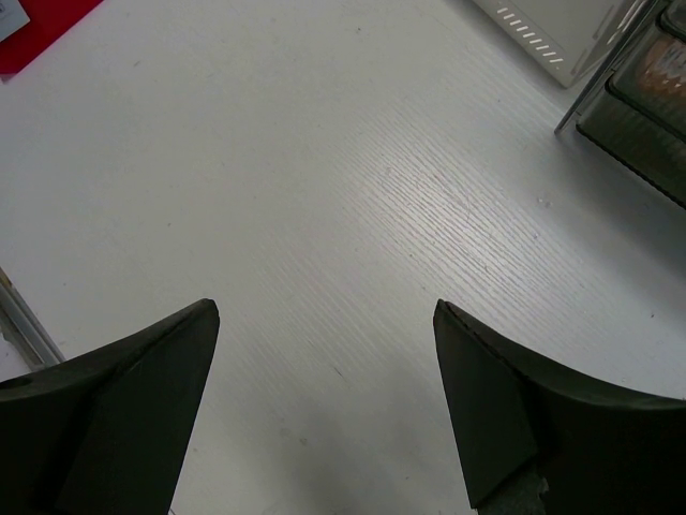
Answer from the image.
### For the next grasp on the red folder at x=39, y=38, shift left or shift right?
Confirmed: left.

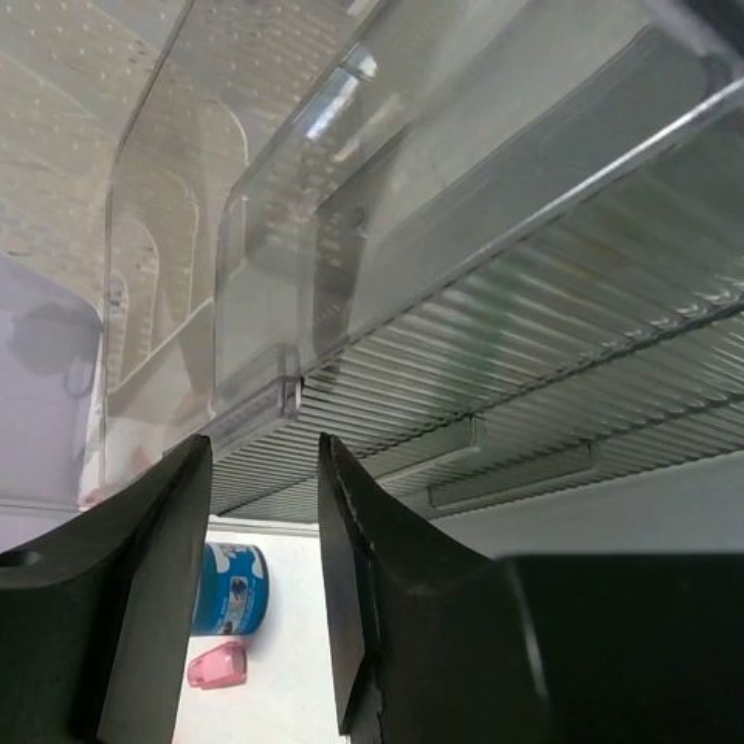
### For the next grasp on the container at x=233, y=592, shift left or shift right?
Confirmed: left.

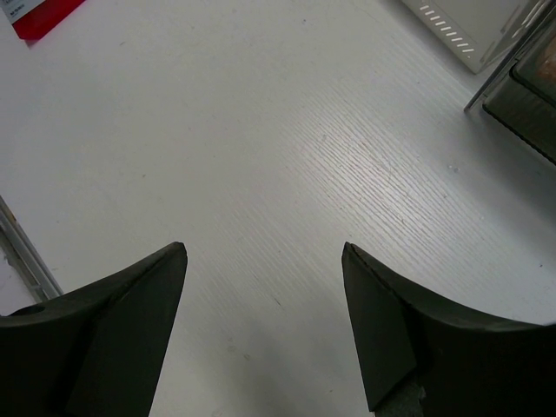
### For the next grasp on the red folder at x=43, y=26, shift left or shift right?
Confirmed: left.

